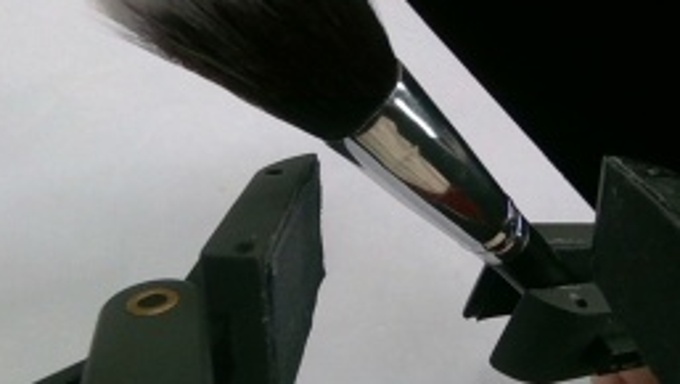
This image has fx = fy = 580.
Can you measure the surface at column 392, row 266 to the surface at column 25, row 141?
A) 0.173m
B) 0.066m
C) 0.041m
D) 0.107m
A)
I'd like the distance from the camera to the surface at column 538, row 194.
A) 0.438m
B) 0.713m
A)
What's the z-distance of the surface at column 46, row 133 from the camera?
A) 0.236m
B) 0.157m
A)
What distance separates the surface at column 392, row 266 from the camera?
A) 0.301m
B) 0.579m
A)
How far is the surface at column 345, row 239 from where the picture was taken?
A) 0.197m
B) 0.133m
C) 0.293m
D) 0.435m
C)
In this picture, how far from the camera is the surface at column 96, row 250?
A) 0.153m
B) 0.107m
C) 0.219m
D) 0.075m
C)
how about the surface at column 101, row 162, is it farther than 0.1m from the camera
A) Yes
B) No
A)
